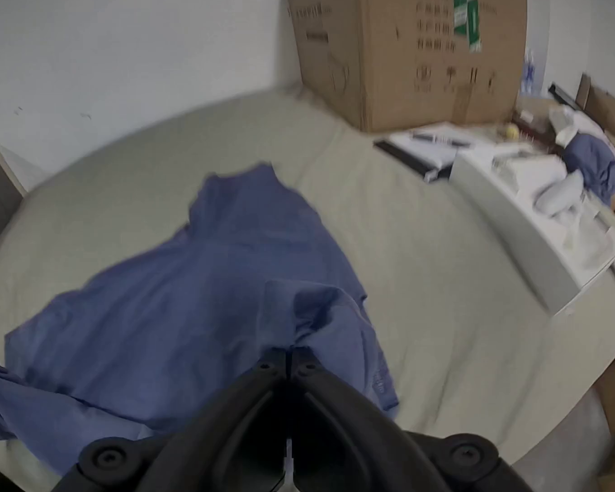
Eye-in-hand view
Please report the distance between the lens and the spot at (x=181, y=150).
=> 58.1 centimeters
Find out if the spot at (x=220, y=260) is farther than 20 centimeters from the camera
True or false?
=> true
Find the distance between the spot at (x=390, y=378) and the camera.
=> 21.5 centimeters
